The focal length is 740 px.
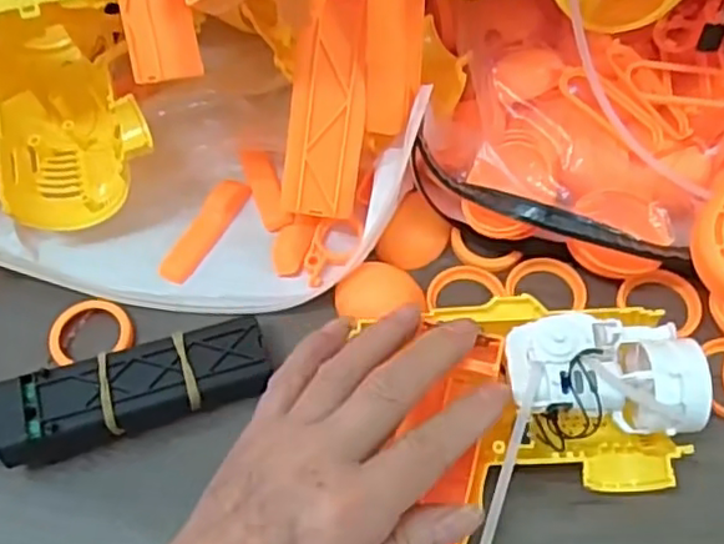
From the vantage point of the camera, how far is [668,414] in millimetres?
267

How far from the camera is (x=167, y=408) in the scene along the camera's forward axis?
11.91 inches

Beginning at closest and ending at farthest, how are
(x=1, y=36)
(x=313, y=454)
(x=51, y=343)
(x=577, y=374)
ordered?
1. (x=313, y=454)
2. (x=577, y=374)
3. (x=51, y=343)
4. (x=1, y=36)

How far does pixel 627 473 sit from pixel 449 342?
0.280 ft

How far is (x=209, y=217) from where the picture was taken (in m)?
0.357

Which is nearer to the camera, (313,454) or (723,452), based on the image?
(313,454)

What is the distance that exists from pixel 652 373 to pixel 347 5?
0.186 metres

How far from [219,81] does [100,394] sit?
0.176m

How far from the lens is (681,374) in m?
0.266

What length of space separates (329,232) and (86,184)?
0.121 meters

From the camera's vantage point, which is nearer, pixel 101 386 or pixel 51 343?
pixel 101 386

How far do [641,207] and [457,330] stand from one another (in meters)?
0.109

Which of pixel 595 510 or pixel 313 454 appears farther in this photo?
pixel 595 510

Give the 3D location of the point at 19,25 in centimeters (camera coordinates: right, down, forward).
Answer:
(-17.3, -12.4, 37.9)

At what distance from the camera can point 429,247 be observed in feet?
1.133

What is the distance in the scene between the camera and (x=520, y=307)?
0.298 metres

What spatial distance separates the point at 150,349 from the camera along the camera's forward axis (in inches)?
12.07

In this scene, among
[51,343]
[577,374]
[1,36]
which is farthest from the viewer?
[1,36]

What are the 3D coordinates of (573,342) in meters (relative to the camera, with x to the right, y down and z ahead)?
(0.080, 0.027, 0.280)

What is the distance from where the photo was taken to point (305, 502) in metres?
0.228

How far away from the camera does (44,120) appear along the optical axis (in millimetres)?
373

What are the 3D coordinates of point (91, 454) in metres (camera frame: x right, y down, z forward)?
(-0.111, 0.075, 0.303)

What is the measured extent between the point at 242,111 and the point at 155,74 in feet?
0.233
